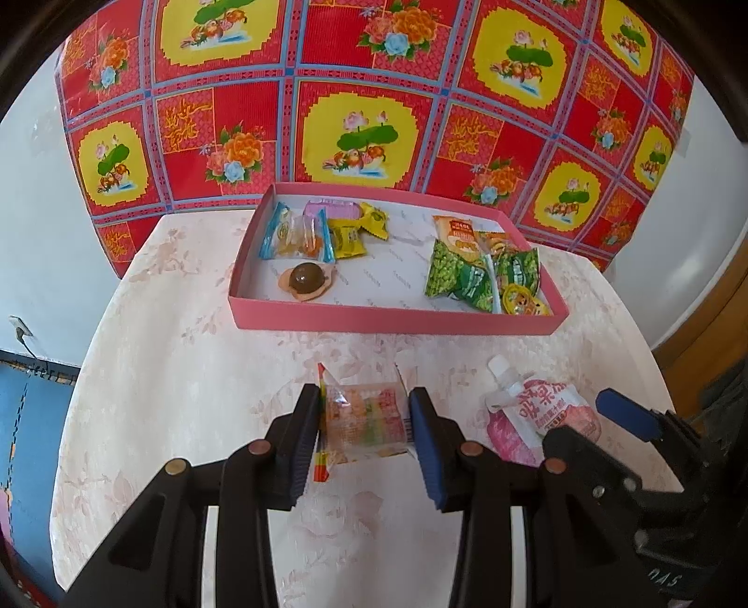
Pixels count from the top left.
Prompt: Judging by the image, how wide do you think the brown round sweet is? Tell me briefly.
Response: I'd put it at 0.028 meters.

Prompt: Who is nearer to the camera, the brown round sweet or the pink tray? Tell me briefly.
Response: The pink tray, by the look of it.

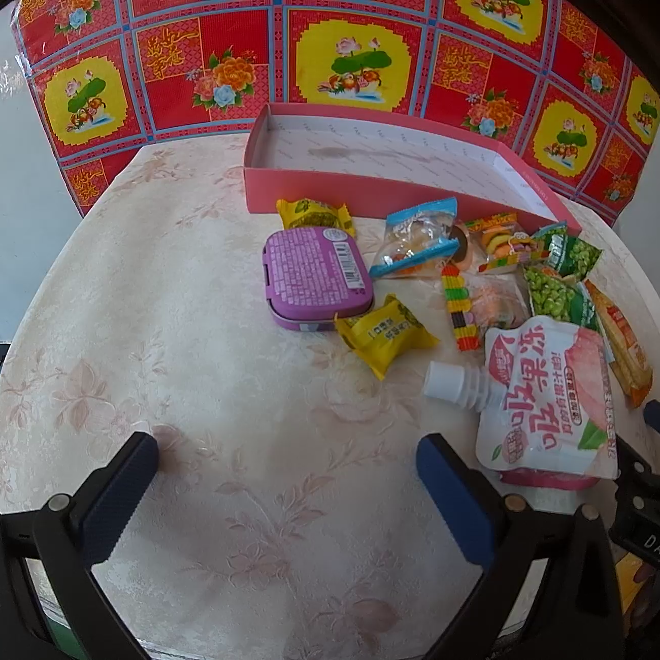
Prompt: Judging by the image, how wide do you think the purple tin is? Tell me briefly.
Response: I'd put it at 0.048 meters.

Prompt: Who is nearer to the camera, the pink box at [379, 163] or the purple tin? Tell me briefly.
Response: The purple tin, by the look of it.

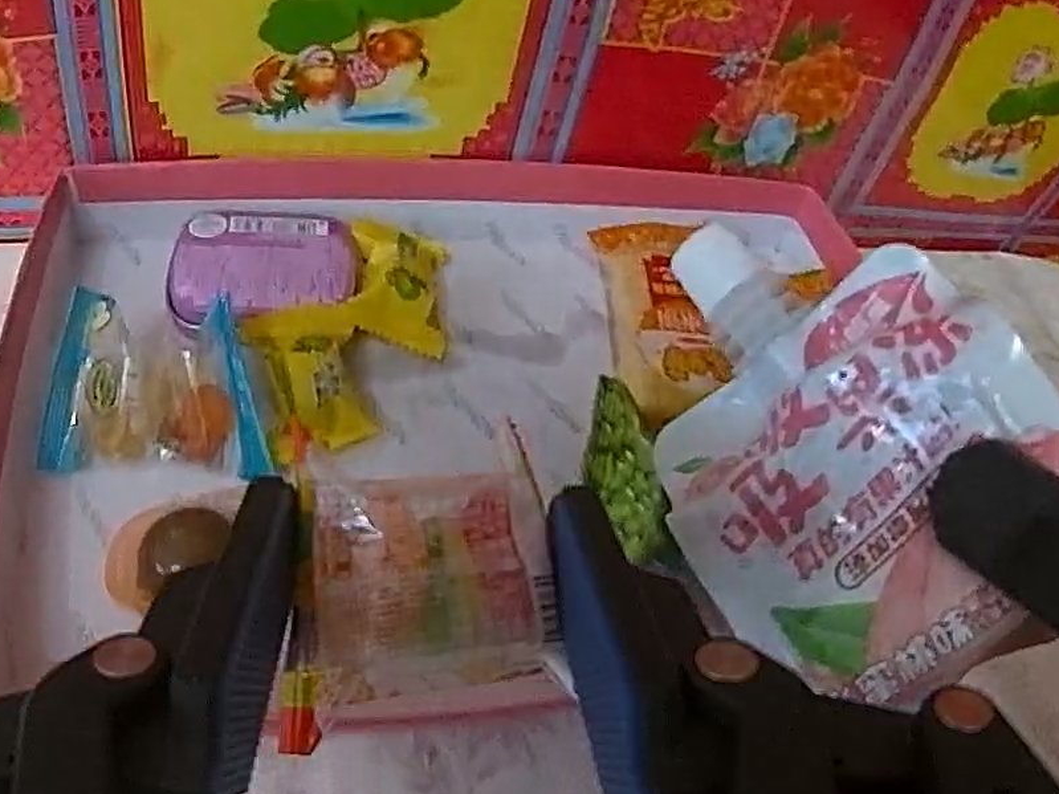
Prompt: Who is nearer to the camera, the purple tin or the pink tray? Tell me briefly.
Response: The pink tray, by the look of it.

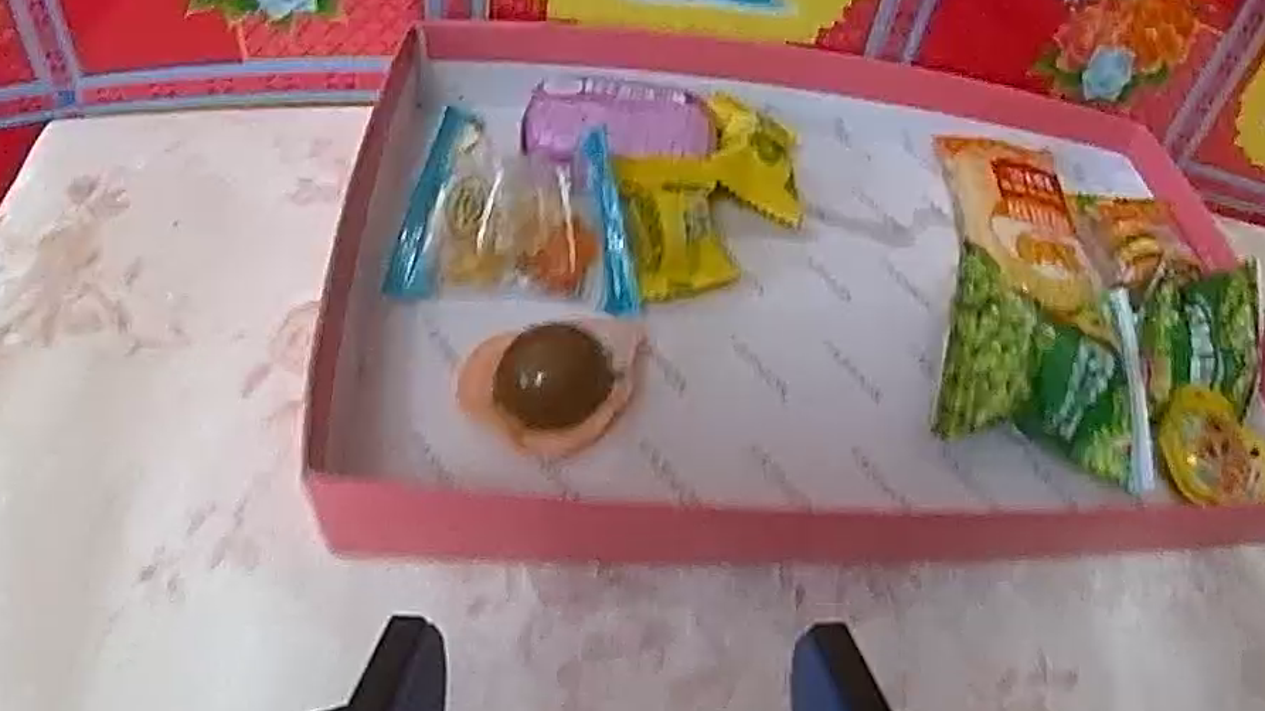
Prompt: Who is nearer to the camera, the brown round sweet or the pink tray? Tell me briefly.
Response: The pink tray, by the look of it.

